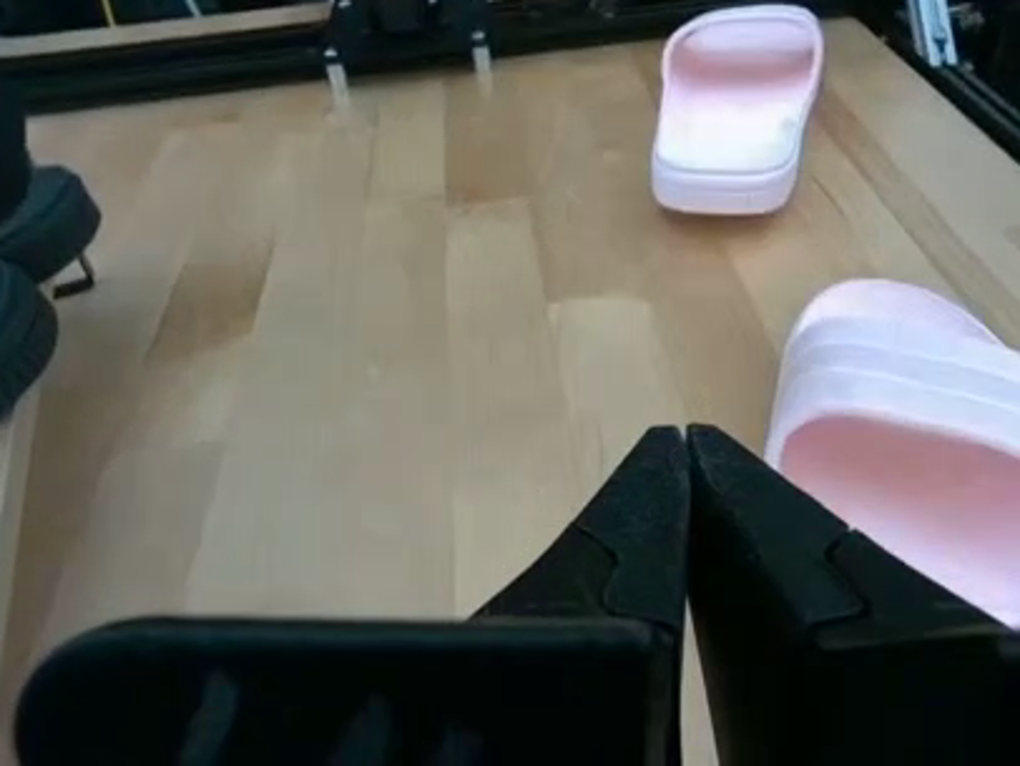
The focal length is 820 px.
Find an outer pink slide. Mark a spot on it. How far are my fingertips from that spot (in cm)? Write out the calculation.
Where the fingertips would meet: pixel (685, 466), depth ≈ 11.0 cm
Outer pink slide: pixel (744, 53), depth ≈ 50.8 cm
Forward = object depth − fingertip depth = 50.8 − 11.0 = 39.8 cm
Right of the fingertips ≈ 7.4 cm
Down from the fingertips ≈ -18.8 cm
Straight-line distance = √(forward² + right² + down²) = √(39.8² + 7.4² + (-18.8)²) = 44.6 cm
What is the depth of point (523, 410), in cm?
33.9
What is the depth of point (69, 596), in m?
0.281
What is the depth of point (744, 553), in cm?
7.1
